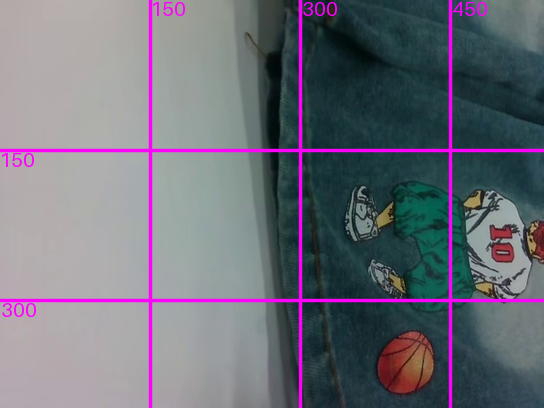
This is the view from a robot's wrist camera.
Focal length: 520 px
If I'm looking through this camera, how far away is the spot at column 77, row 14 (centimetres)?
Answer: From where the picture was taken, the spot at column 77, row 14 is about 16.2 cm away.
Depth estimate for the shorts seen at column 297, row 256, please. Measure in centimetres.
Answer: Judging by eye, the shorts seen at column 297, row 256 are 19.7 cm from the camera.
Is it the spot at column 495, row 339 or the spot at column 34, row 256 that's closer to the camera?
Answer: Measured from the camera, the closer of the spot at column 495, row 339 and the spot at column 34, row 256 is the spot at column 34, row 256.
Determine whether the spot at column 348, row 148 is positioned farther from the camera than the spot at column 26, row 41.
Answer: Yep
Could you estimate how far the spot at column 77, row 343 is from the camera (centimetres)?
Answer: The range from the camera to the spot at column 77, row 343 is 14.8 cm.
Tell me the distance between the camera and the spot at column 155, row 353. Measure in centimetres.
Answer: Judging by eye, the spot at column 155, row 353 is 16.1 cm from the camera.
